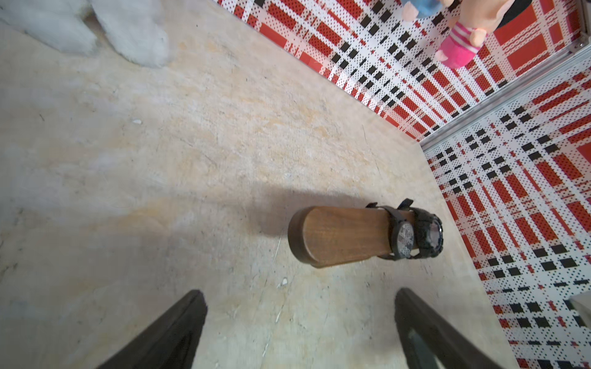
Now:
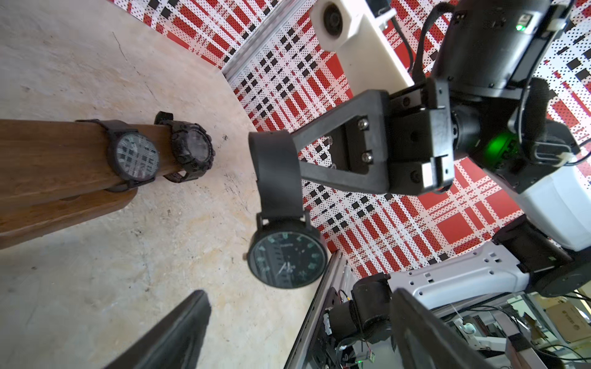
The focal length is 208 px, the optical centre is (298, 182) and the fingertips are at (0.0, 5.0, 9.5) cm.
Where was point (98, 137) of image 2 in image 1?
[387, 221]
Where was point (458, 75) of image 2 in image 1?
out of view
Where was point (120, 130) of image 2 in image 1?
[400, 219]
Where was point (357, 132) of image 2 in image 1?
out of view
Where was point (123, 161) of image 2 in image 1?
[398, 242]
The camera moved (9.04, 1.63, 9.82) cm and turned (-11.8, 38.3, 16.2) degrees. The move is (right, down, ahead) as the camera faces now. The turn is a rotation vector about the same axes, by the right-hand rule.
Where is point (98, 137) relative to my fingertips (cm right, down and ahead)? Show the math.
In image 1: (387, 221)
Lens distortion: small
Corrected for the turn = (387, 221) rotated by (11.8, -38.3, -16.2) degrees = (244, 171)
Shift in x = 244 - 98 = 146 px
Pixels from centre = 244 - 298 = -54 px
Depth = (focal length · move right - pixels from centre · move ahead) / shift = (208 · 9.04 - (-54) · 9.82) / 146 = (1880.32 - (-530.28)) / 146 = 2410.6 / 146 = 16.5 cm
Right of the camera ≈ -16.0 cm
Down from the camera ≈ -3.3 cm
Offset = (right, down, depth) - fingertips = (-16.0, -3.3, 16.5) - (0.0, 5.0, 9.5) = (-16.0, -8.3, 7.0) cm
Between the fingers? no
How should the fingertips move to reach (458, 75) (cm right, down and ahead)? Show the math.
In image 1: out of view, so can't triangulate
Estimated depth ≈ 16.5 cm
Right of the camera ≈ 12.7 cm
Down from the camera ≈ -8.0 cm
Offset = (right, down, depth) - fingertips = (12.7, -8.0, 16.5) - (0.0, 5.0, 9.5) = (12.7, -13.0, 7.0) cm
Between the fingers? no
